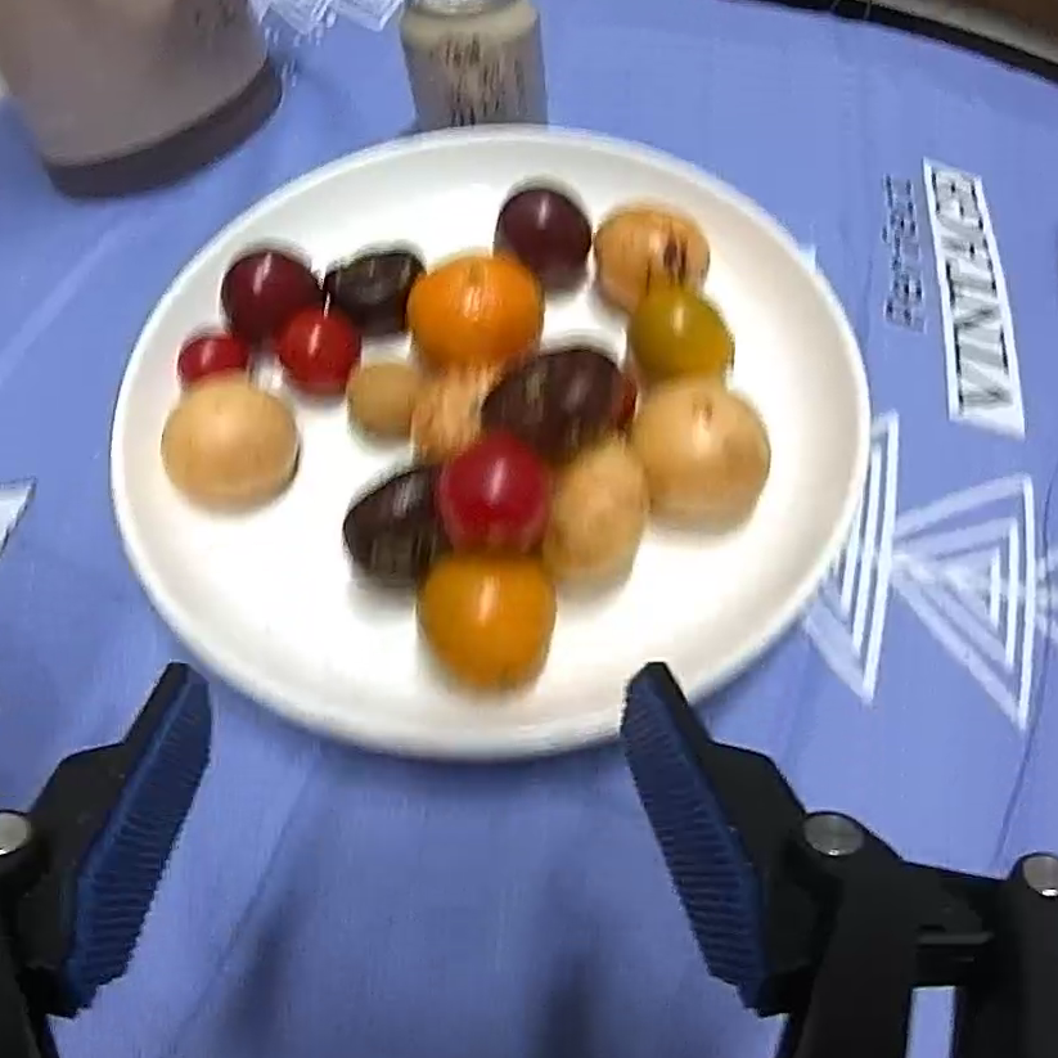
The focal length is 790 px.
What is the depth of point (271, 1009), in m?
0.187
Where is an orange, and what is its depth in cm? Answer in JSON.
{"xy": [473, 310], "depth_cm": 25.5}
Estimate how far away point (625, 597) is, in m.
0.231
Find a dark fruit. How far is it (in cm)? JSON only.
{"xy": [395, 536], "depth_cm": 21.5}
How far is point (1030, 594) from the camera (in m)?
0.209
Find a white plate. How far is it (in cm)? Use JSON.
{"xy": [266, 600], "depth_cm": 24.6}
